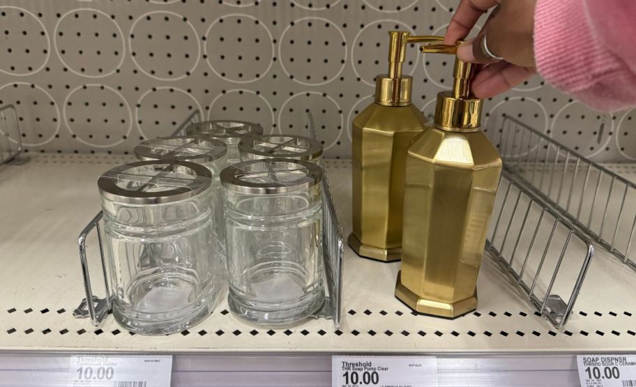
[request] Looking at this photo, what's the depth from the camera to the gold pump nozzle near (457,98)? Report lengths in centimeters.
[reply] The gold pump nozzle near (457,98) sits about 41.9 centimeters away.
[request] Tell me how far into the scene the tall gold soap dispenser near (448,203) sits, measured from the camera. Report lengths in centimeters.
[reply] Depth: 42.6 centimeters.
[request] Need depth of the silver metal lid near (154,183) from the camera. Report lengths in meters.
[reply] It's 0.422 meters away.
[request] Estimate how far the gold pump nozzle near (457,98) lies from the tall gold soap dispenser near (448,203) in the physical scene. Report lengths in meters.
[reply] Estimated: 0.072 meters.
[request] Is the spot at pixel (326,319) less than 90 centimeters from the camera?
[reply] Yes
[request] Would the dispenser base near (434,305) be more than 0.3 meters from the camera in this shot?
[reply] Yes
